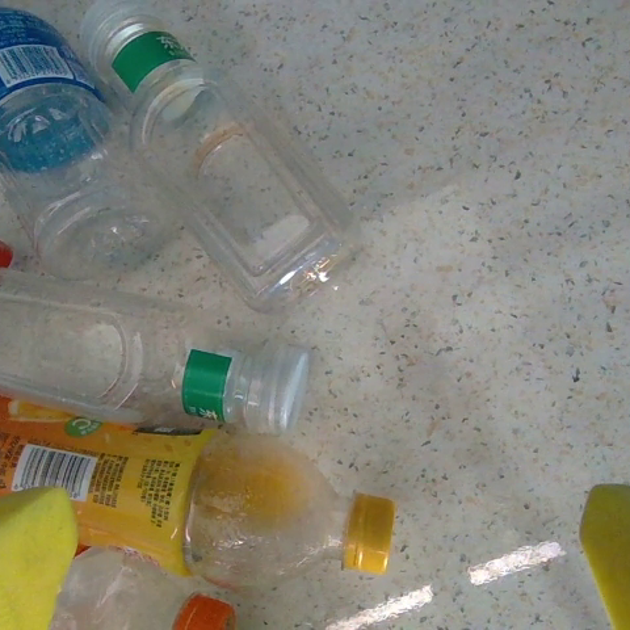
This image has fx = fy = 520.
1. Holding the gripper still, which way must the blue-labelled bottle located at [32, 112] be shifted, right or left as the camera sees it, to end up at the gripper?
Right
2. If you index the photo as a matrix with rows counted from the top, does the yellow cap located at [366, 532] sit in an earlier row than the blue-labelled bottle located at [32, 112]?
No
3. To put a marker next to the blue-labelled bottle located at [32, 112] on the side nearest the yellow cap located at [366, 532], should it go on the right or left of the blue-labelled bottle located at [32, 112] in the photo?
Right
4. Sweeping upward from the bottom border of the picture, would the yellow-labelled juice bottle located at [235, 511] be reached after the blue-labelled bottle located at [32, 112]?
No
